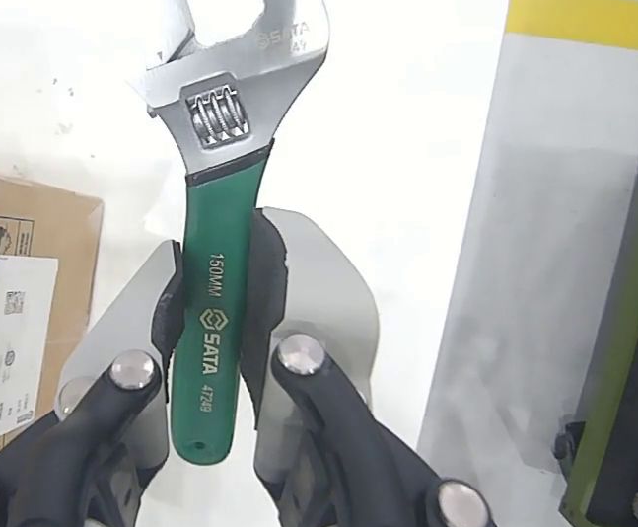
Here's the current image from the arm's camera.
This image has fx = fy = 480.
### The surface at (198, 401) and the surface at (513, 166): which is further from the camera?
[A] the surface at (198, 401)
[B] the surface at (513, 166)
B

### Distance, the surface at (152, 306) to the wrench located at (223, 181)?
[A] 33 mm
[B] 18 mm
A

### camera distance: the surface at (429, 154) less than the wrench located at (223, 181)?
[A] No
[B] Yes
A

### What depth would a depth sensor at the camera report for the surface at (559, 465)?
[A] 1823 mm
[B] 984 mm
B

### Which is closer: the surface at (152, 306), the surface at (392, 322)?
[A] the surface at (152, 306)
[B] the surface at (392, 322)
A

### What's the length of the vector from the surface at (513, 166) to the surface at (392, 322)?
[A] 439 mm
[B] 270 mm
[C] 713 mm
C

### Give me the depth of the surface at (317, 439).
[A] 82 mm
[B] 43 mm
A

